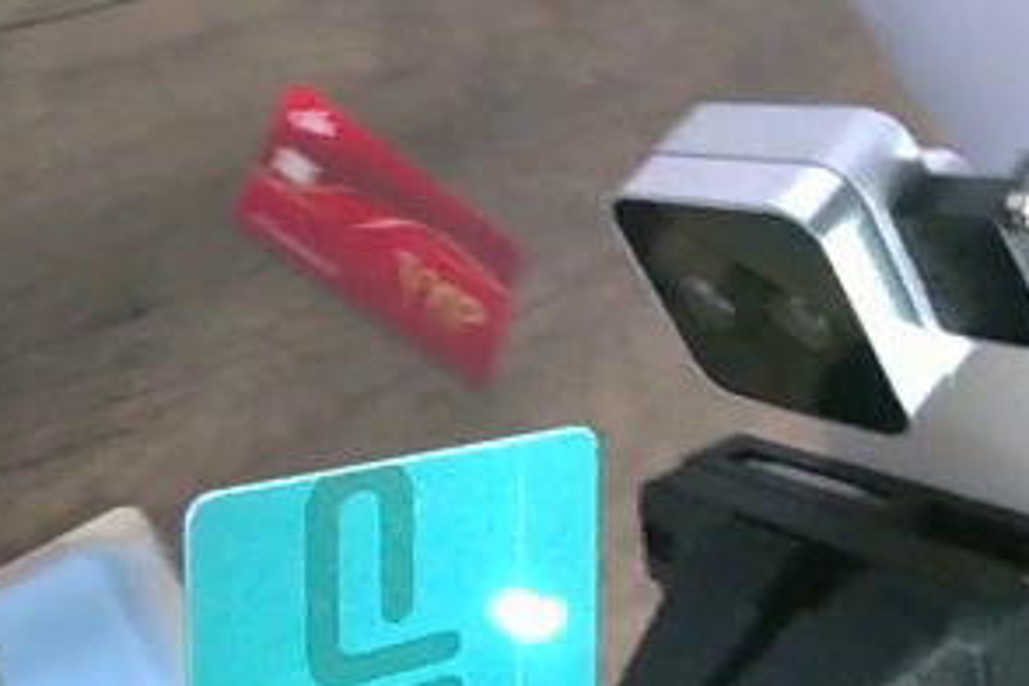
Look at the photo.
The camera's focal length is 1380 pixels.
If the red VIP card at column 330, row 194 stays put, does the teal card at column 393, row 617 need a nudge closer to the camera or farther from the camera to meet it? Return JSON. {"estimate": "farther"}
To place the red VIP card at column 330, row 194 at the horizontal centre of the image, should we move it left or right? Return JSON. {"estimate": "right"}
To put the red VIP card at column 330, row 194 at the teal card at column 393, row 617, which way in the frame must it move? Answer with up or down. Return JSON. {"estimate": "down"}
